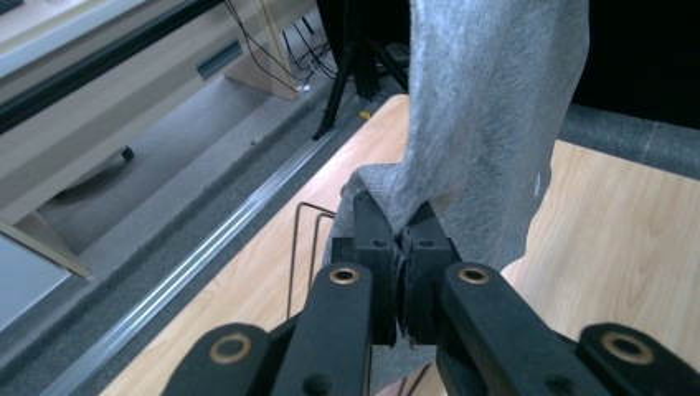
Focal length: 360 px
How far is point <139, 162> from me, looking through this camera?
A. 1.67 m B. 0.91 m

A. 1.67 m

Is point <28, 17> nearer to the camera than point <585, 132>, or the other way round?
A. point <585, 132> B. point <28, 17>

B. point <28, 17>

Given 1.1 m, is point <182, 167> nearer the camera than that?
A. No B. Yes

A. No

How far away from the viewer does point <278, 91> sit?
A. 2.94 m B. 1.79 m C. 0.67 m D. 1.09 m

B. 1.79 m

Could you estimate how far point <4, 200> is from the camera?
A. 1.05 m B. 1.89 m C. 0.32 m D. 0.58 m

A. 1.05 m

